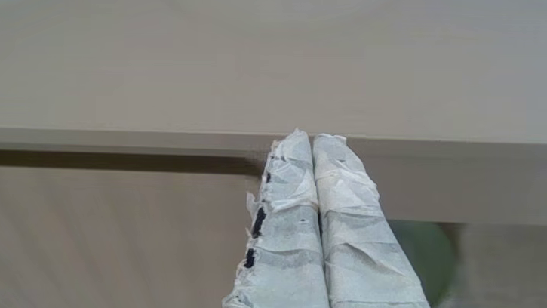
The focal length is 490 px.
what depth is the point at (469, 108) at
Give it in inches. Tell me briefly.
Looking through the camera, the point at (469, 108) is about 11.6 inches away.
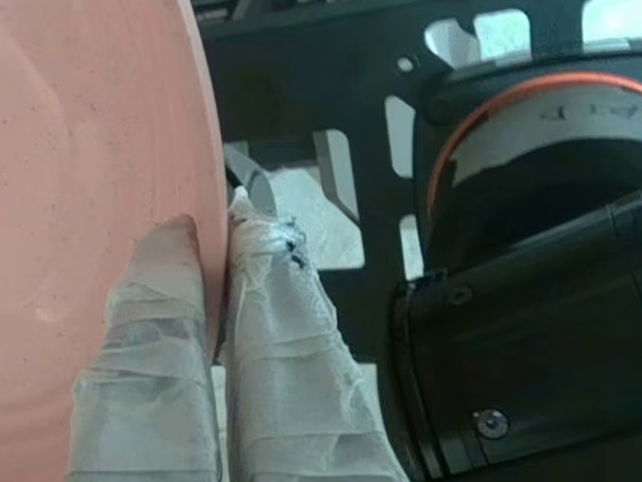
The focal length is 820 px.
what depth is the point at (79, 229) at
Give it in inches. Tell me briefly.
Looking through the camera, the point at (79, 229) is about 7.0 inches away.
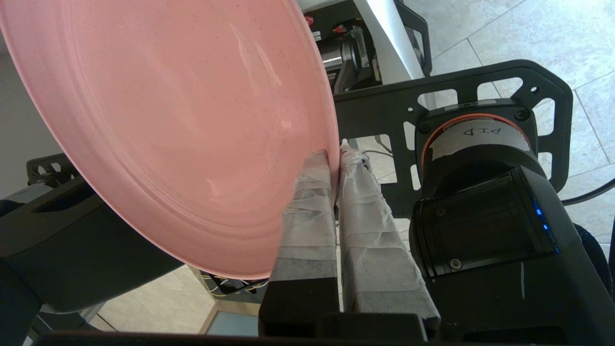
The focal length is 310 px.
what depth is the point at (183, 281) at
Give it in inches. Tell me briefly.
Looking through the camera, the point at (183, 281) is about 101.8 inches away.
